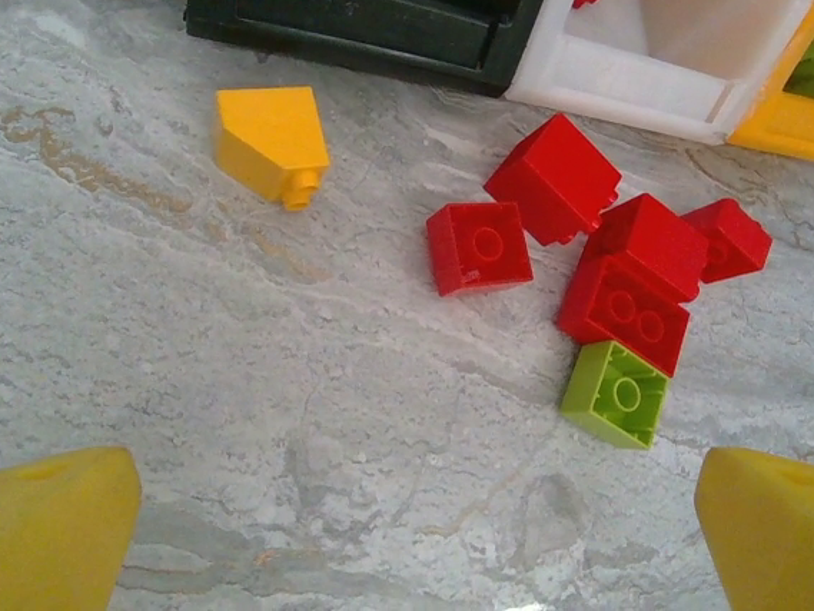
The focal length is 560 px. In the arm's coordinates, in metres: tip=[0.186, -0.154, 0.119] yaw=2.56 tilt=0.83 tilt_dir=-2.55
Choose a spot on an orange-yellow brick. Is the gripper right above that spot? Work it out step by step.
Orange-yellow brick: pixel (275, 139)
Going straight down, the gripper lands at: (291, 460)
Gap right in the image ≈ -0.019 m
Gap up in the image ≈ 0.098 m
Image right, in the arm's axes = (cos(yaw), sin(yaw)) = (cos(2.56), sin(2.56)) = (-0.836, 0.549)
Image up, in the arm's axes = (-sin(yaw), cos(yaw)) = (-0.549, -0.836)
Move = gap right · image right + gap up · image up = -0.019 · (-0.836, 0.549) + 0.098 · (-0.549, -0.836) = (-0.038, -0.092) m
Goal = tip + move = (0.186, -0.154) + (-0.038, -0.092) = (0.148, -0.246) m
Length of the move = √((-0.038)² + (-0.092)²) = 0.100 m
Lined up (within 0.02 m)? 0.100 ≥ 0.02, so no
